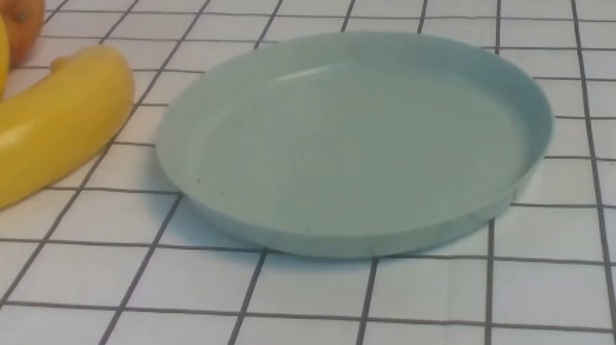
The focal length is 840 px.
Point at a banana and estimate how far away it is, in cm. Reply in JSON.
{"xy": [55, 124], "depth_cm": 38.6}
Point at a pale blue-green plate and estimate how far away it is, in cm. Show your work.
Position in the image: (355, 142)
Opposite edges: (158, 144), (546, 144)
Size in pixels = 546 - 158 = 388 px
Actual size ~ 18.6 cm
Distance = focal length * actual size / size in pixels = 840 * 18.6 / 388 = 40.3 cm
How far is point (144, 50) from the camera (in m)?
0.516
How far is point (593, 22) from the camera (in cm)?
53.5
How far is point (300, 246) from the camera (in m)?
0.351
